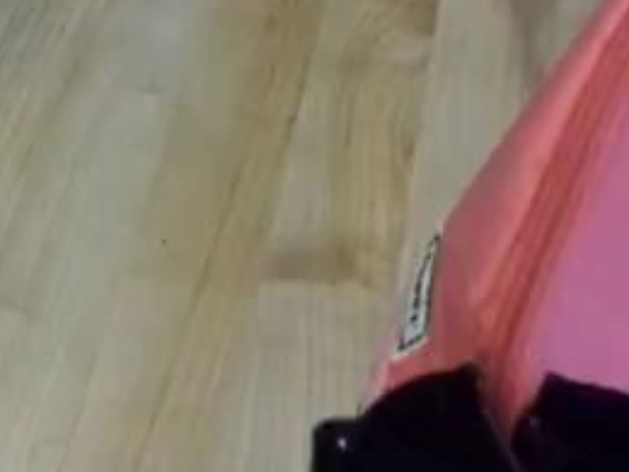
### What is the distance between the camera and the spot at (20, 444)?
26.6 cm.

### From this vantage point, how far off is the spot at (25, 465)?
26.3 cm.

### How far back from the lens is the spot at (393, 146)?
33.0 cm.

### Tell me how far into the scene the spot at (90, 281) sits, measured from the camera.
29.8 cm.

